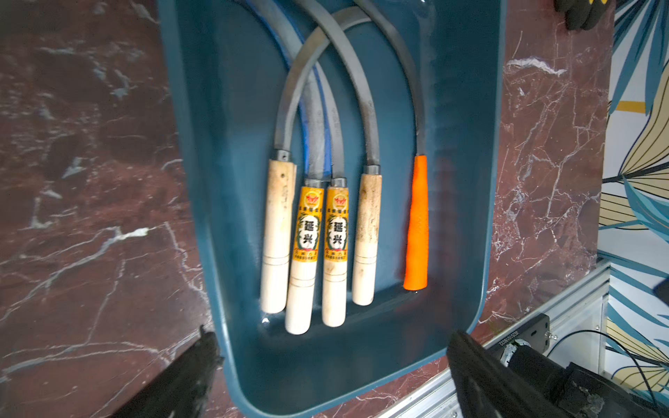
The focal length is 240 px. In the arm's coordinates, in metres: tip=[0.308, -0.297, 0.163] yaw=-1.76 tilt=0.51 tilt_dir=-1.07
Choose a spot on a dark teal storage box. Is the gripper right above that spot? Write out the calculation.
Dark teal storage box: at (289, 375)
Spot straight below the gripper: (280, 249)
Offset right in the image ≈ 0.000 m
Offset up in the image ≈ -0.103 m
Image right, in the arm's axes = (cos(yaw), sin(yaw)) = (cos(-1.76), sin(-1.76)) = (-0.188, -0.982)
Image up, in the arm's axes = (-sin(yaw), cos(yaw)) = (0.982, -0.188)
Move = offset right · image right + offset up · image up = 0.000 · (-0.188, -0.982) + (-0.103) · (0.982, -0.188) = (-0.101, 0.019) m
Target = tip + move = (0.308, -0.297) + (-0.101, 0.019) = (0.207, -0.278) m
Length of the move = √((-0.101)² + 0.019²) = 0.103 m
Lined up (within 0.02 m)? 0.103 ≥ 0.02, so no
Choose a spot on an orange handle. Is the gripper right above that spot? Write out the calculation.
Orange handle: at (419, 218)
Spot straight below the gripper: (280, 249)
Offset right in the image ≈ 0.159 m
Offset up in the image ≈ 0.012 m
Image right, in the arm's axes = (cos(yaw), sin(yaw)) = (cos(-1.76), sin(-1.76)) = (-0.188, -0.982)
Image up, in the arm's axes = (-sin(yaw), cos(yaw)) = (0.982, -0.188)
Move = offset right · image right + offset up · image up = 0.159 · (-0.188, -0.982) + 0.012 · (0.982, -0.188) = (-0.018, -0.158) m
Target = tip + move = (0.308, -0.297) + (-0.018, -0.158) = (0.290, -0.455) m
Length of the move = √((-0.018)² + (-0.158)²) = 0.159 m
Lined up (within 0.02 m)? 0.159 ≥ 0.02, so no
